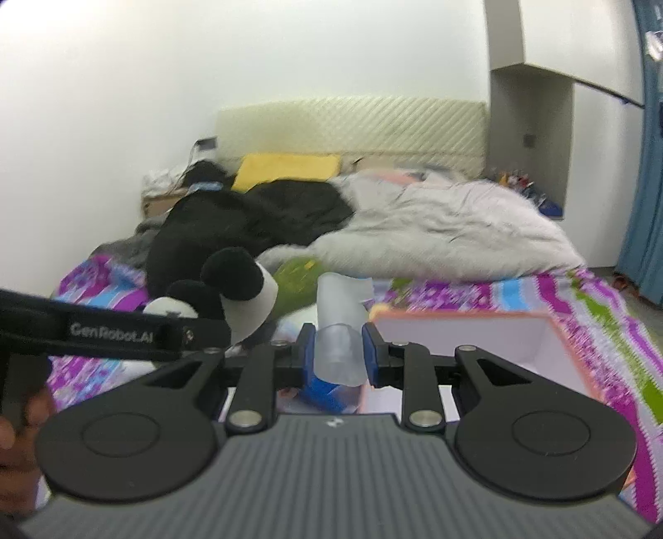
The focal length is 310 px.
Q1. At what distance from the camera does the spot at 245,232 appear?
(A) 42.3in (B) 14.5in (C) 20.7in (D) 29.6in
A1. D

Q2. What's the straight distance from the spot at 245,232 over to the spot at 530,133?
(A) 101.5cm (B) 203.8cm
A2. B

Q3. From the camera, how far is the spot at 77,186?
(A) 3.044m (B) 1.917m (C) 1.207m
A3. C

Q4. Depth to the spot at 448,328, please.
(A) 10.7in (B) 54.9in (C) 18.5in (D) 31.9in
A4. C

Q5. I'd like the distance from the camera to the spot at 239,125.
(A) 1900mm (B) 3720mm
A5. A

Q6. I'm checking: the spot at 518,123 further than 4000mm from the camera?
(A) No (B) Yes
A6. A

